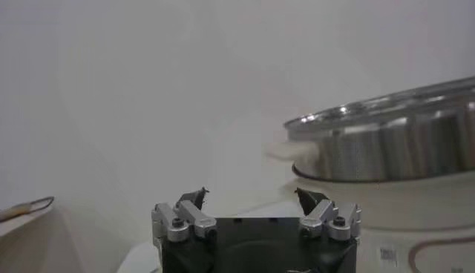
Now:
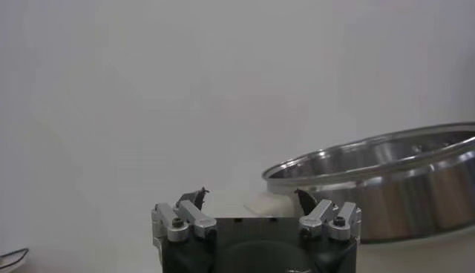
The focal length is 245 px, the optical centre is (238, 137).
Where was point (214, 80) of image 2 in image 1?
[228, 35]
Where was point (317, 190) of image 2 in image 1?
[340, 134]
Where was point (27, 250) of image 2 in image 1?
[52, 198]
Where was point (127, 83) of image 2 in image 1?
[139, 36]
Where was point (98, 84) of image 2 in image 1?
[110, 37]
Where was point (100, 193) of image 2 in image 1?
[116, 147]
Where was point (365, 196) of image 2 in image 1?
[388, 138]
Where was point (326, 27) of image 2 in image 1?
out of view
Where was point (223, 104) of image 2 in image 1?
[237, 61]
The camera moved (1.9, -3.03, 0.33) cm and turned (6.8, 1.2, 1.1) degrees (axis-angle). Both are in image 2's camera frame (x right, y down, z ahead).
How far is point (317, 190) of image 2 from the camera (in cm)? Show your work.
Match in image 1: (340, 134)
Lens distortion: small
Without the rotation = (340, 134) rotated by (-6.8, -1.2, -1.1) degrees = (335, 161)
Parallax in y = 161 - 190 = -29 px
Pixels from centre = 161 - 137 = 24 px
Depth = (focal length * move down - pixels from centre * move ahead) / parallax = (245 * (-3.03) - 24 * 0.33) / (-29) = (-742.35 - 7.92) / (-29) = -750.27 / (-29) = 25.9 cm
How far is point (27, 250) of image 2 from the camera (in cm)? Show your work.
Match in image 1: (52, 198)
Lens distortion: small
Without the rotation = (52, 198) rotated by (-6.8, -1.2, -1.1) degrees = (38, 235)
Parallax in y = 235 - 250 = -15 px
Pixels from centre = 235 - 137 = 98 px
Depth = (focal length * move down - pixels from centre * move ahead) / parallax = (245 * (-3.03) - 98 * 0.33) / (-15) = (-742.35 - 32.34) / (-15) = -774.69 / (-15) = 51.6 cm
